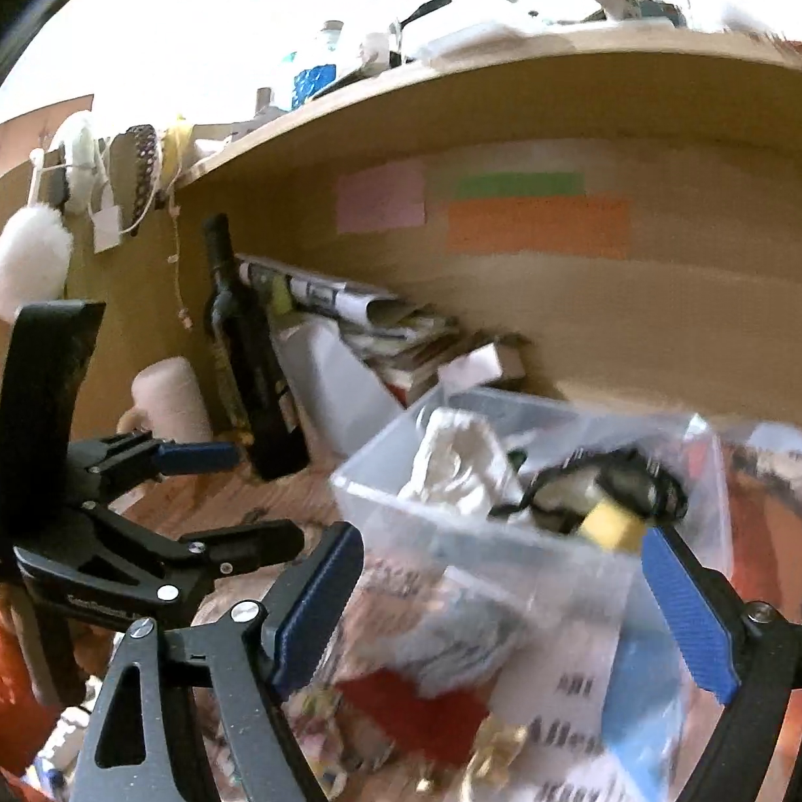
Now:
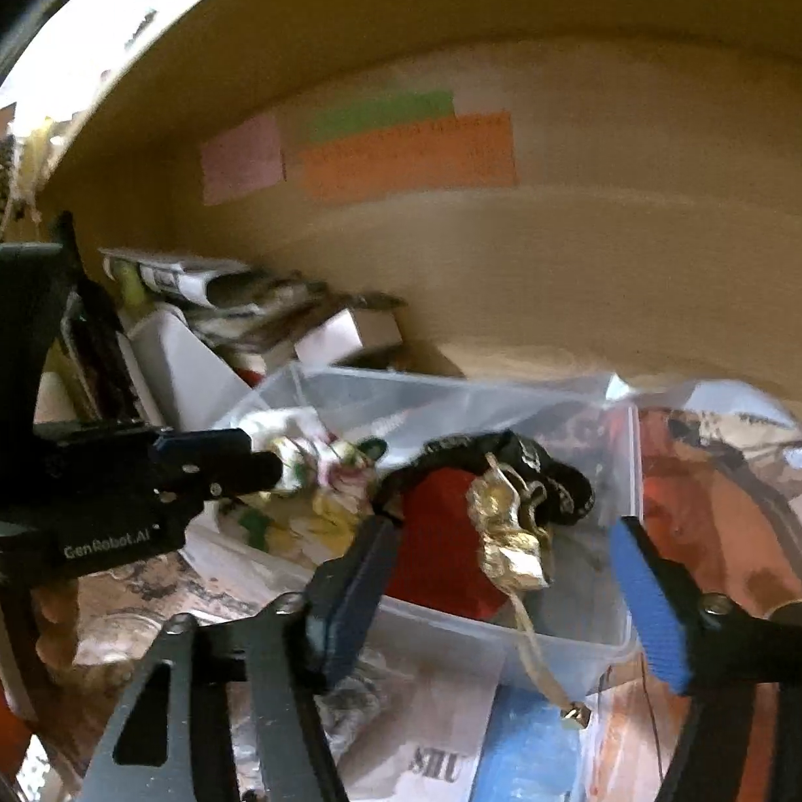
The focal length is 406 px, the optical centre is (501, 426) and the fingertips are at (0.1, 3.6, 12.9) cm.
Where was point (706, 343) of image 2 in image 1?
[765, 392]
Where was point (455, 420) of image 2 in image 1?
[575, 440]
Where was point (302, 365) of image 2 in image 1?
[447, 385]
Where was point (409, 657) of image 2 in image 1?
[555, 605]
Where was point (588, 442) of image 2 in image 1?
[672, 466]
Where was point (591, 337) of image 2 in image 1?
[679, 383]
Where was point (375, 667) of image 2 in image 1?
[526, 612]
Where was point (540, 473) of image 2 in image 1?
[656, 480]
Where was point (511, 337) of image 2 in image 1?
[615, 378]
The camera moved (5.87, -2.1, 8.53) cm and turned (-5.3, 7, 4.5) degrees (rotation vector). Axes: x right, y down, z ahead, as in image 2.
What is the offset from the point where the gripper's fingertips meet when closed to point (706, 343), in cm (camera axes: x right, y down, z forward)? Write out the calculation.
Match in image 1: (765, 392)
Lens distortion: too large to triangulate
Depth by eye ≈ 30.4 cm
Right of the camera ≈ 17.3 cm
Down from the camera ≈ -6.9 cm
Offset = (right, down, depth) - fingertips = (17.3, -6.9, 30.4) - (0.1, 3.6, 12.9) = (17.2, -10.5, 17.5) cm
Between the fingers? no
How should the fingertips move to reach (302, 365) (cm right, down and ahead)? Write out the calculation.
Match in image 1: (447, 385)
Lens distortion: too large to triangulate
Depth by eye ≈ 28.4 cm
Right of the camera ≈ -15.3 cm
Down from the camera ≈ -4.7 cm
Offset = (right, down, depth) - fingertips = (-15.3, -4.7, 28.4) - (0.1, 3.6, 12.9) = (-15.4, -8.3, 15.5) cm
Between the fingers? no
